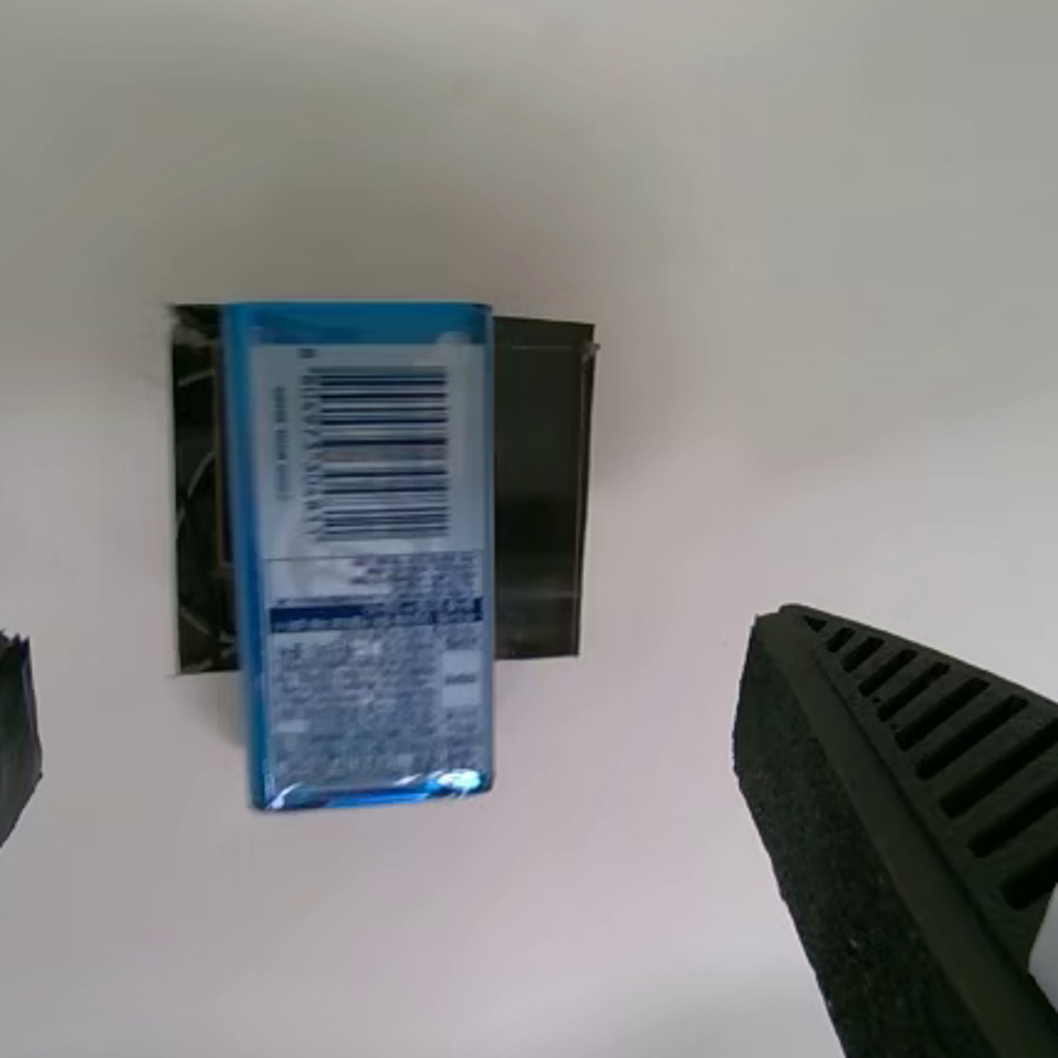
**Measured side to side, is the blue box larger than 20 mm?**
Yep

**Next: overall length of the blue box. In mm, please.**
About 75 mm.

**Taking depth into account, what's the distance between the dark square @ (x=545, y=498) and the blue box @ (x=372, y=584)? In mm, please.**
Straight line: 40 mm.

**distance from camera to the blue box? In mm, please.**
Depth: 143 mm.

